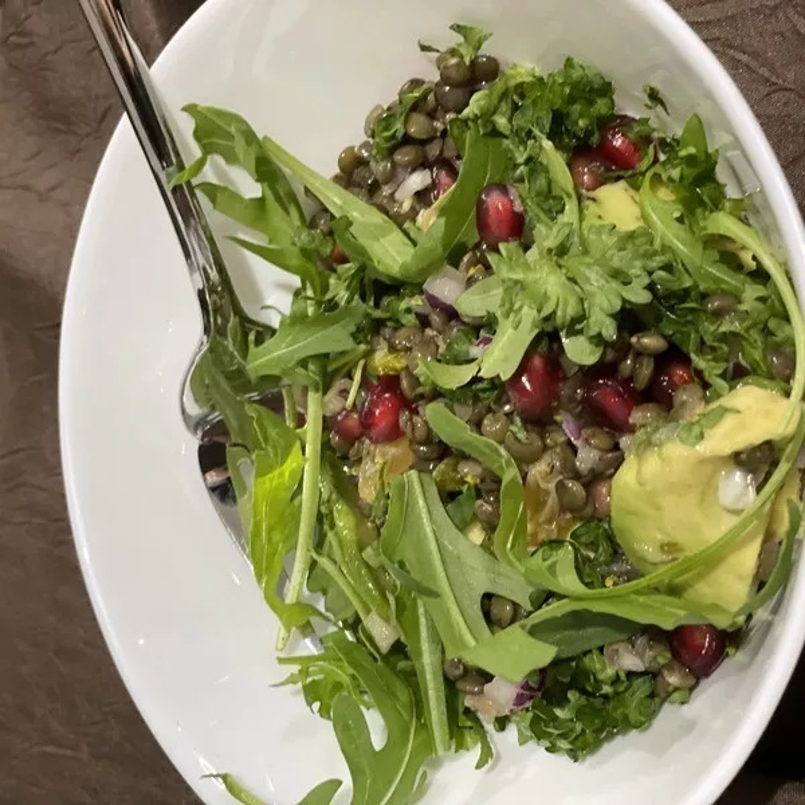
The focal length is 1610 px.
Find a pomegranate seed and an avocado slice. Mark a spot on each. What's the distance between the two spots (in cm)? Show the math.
Pomegranate seed: pixel (535, 385), depth ≈ 27.0 cm
Avocado slice: pixel (690, 498), depth ≈ 25.6 cm
Offset in the image plane ≈ 3.0 cm
Depth offset = 27.0 - 25.6 = 1.4 cm
Straight-line distance = sqrt(offset in the image plane^2 + depth offset^2) = sqrt(3.0^2 + 1.4^2) = 3.3 cm
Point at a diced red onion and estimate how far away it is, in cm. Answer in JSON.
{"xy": [444, 289], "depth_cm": 28.2}
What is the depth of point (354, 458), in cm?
30.2
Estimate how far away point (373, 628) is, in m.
0.296
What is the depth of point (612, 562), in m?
0.276
